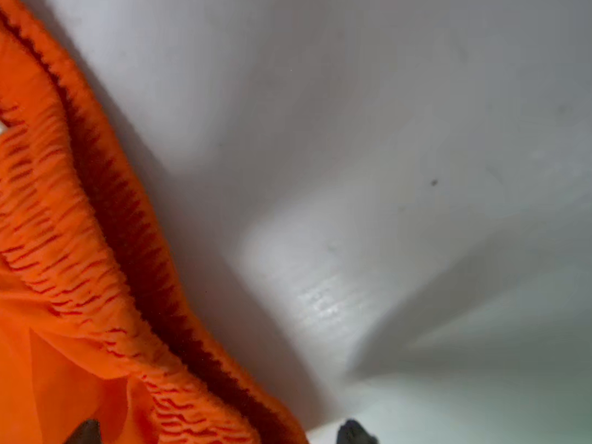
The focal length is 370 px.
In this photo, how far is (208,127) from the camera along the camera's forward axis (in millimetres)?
96

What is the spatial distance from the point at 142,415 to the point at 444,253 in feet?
0.36

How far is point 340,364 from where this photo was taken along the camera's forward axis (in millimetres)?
112

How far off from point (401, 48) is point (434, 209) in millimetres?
33

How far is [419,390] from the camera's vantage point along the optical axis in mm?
108

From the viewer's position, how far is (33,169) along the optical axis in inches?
3.65

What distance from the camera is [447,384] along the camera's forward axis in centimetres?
10.5

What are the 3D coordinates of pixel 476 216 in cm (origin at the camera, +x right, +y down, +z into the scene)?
(3.7, -0.1, 8.8)

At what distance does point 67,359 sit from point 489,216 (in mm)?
147

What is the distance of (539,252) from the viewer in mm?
88

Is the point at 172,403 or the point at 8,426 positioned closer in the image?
the point at 172,403

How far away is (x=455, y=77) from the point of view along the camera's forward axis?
3.12 inches

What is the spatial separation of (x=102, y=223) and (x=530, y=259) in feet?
0.35

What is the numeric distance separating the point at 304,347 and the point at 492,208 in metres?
0.06

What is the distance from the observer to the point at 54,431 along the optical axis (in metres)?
0.13

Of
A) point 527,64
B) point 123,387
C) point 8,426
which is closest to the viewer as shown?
point 527,64

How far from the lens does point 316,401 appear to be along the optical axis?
120mm

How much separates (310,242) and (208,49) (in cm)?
5.2

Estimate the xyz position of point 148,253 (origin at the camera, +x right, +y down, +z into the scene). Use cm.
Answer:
(-4.5, 0.9, 10.5)

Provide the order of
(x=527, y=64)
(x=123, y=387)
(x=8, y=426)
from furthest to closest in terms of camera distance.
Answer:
(x=8, y=426), (x=123, y=387), (x=527, y=64)

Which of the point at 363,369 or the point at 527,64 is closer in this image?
the point at 527,64

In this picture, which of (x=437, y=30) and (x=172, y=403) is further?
(x=172, y=403)

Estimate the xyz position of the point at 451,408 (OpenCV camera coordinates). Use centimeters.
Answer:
(3.9, 4.6, 10.7)
